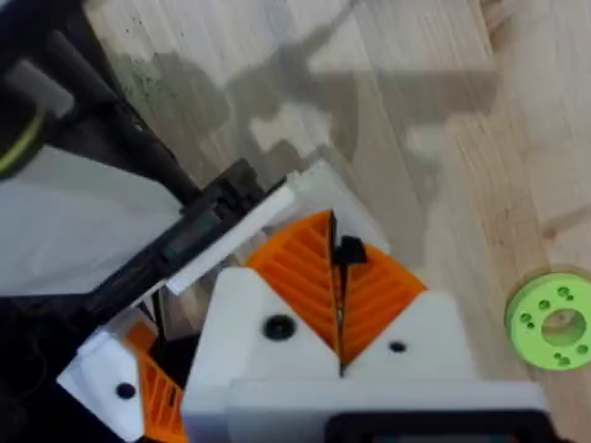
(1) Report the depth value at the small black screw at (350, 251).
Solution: Approximately 18.0 centimeters.
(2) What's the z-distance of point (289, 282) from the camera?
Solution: Roughly 16.7 centimeters from the viewpoint.
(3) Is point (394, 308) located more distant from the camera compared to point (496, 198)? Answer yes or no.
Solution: No.
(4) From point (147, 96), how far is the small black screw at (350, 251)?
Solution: Estimated: 27.1 centimeters.
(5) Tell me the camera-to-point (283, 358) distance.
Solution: Point (283, 358) sits about 12.9 centimeters away.
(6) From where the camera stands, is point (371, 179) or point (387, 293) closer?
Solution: Point (387, 293) is closer to the camera.
